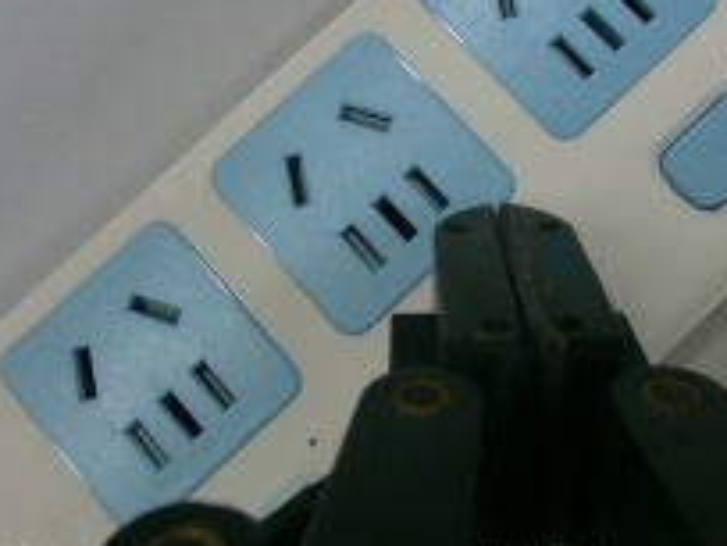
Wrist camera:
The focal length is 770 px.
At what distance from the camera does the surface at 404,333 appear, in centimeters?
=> 8.6cm
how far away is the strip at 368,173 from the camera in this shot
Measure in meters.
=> 0.116m
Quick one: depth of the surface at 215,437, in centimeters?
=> 11.6cm
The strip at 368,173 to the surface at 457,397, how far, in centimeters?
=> 5.4cm
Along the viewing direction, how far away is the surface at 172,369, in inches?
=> 4.6in
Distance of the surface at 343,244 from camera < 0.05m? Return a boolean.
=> false
